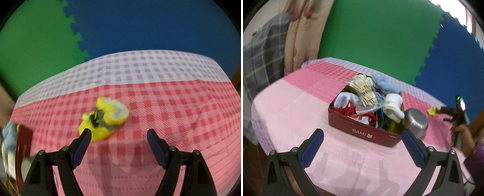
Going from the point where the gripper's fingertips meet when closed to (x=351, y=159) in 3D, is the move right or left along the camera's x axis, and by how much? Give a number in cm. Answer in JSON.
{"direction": "left", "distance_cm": 2.1}

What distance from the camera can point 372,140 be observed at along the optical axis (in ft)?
0.622

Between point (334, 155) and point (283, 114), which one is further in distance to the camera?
point (283, 114)

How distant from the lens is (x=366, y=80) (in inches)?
10.22

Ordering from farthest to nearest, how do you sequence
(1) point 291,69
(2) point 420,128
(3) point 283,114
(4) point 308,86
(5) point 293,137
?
(1) point 291,69 > (4) point 308,86 > (2) point 420,128 > (3) point 283,114 > (5) point 293,137

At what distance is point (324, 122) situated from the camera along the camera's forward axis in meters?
0.199

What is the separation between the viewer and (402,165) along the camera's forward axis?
0.160 metres

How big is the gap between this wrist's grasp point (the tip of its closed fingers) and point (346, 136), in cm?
8.0

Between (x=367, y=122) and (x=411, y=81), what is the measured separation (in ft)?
1.669

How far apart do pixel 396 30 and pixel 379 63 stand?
0.252 meters

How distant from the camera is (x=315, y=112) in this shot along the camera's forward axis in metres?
0.214

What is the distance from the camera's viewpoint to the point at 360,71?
0.505 meters

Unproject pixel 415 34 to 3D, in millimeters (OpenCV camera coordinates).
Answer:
(315, -408, 385)

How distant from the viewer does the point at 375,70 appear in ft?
1.908

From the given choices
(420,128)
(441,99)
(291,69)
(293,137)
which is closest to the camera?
(293,137)

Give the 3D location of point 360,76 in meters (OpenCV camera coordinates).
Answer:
(-0.009, -0.079, 0.280)

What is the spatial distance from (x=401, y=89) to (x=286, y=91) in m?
0.531

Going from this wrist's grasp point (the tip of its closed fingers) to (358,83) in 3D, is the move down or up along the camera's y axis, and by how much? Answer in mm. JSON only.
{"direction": "up", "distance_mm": 84}

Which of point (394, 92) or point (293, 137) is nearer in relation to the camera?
point (293, 137)

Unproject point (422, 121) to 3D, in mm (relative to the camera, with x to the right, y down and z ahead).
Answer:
(182, 58, 237)

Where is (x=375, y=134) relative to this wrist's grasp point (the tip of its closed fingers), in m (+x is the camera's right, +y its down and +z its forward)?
(0.024, 0.030, 0.047)

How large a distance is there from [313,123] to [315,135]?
122mm

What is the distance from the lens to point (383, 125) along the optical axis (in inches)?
8.27

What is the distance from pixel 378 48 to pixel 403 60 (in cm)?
17.8

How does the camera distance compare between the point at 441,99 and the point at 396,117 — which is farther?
the point at 441,99

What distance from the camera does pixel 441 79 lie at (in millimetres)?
465

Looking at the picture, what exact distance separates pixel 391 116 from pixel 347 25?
62.4 centimetres
